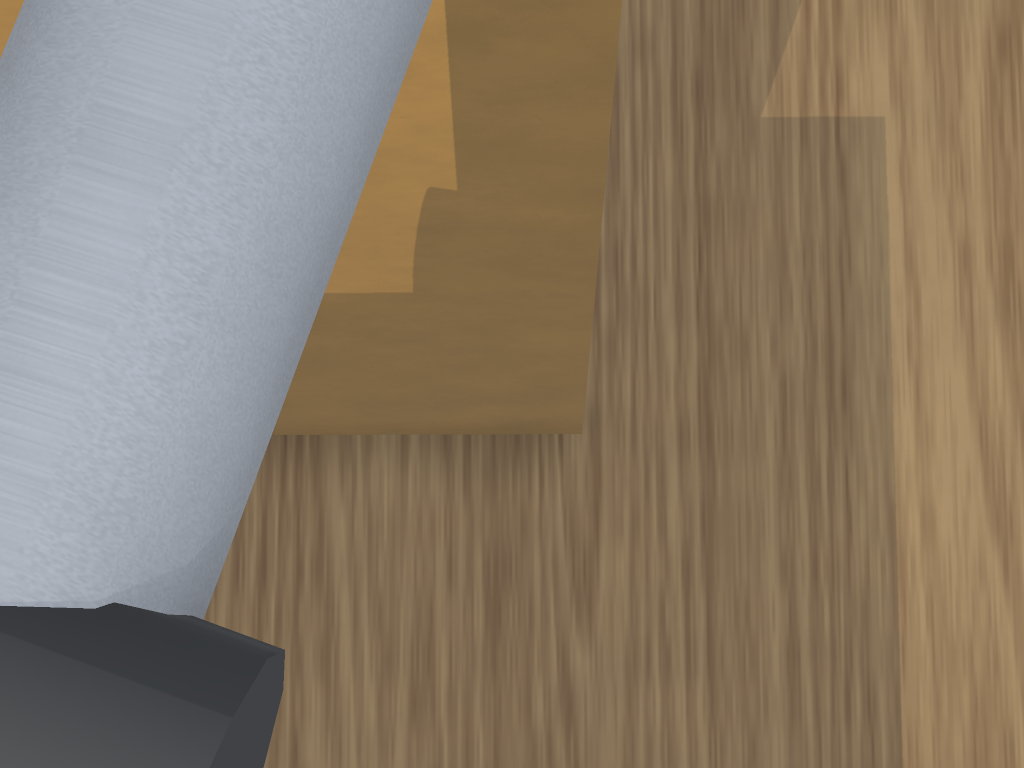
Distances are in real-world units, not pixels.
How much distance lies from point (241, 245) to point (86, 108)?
0.033 metres

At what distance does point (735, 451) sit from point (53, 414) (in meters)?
1.685

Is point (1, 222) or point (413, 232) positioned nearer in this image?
point (1, 222)

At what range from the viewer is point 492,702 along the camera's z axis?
2197 mm

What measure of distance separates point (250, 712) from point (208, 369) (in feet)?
0.184

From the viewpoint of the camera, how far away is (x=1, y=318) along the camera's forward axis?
0.567 meters

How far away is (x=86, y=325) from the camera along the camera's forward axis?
0.566 m

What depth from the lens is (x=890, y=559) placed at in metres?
2.216

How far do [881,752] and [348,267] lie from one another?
1.814ft

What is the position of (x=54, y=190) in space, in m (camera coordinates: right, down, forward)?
(-0.073, -0.031, 0.574)

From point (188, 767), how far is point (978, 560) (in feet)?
5.631

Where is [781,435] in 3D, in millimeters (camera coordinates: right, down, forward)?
(168, 32, 2234)

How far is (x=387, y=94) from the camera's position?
2.006ft

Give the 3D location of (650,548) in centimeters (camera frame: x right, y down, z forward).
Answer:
(8.6, 10.2, 221.8)

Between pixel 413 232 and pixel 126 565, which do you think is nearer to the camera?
pixel 126 565

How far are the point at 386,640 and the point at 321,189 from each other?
162.4 centimetres

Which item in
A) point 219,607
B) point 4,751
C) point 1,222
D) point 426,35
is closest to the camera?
point 4,751

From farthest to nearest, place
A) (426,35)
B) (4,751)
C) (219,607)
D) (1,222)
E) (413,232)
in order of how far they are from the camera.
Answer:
1. (219,607)
2. (413,232)
3. (426,35)
4. (1,222)
5. (4,751)

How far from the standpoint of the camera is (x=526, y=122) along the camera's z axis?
5.199 ft

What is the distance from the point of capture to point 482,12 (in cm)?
143.7

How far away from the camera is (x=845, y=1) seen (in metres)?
2.297

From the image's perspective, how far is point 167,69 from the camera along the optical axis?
58.1cm
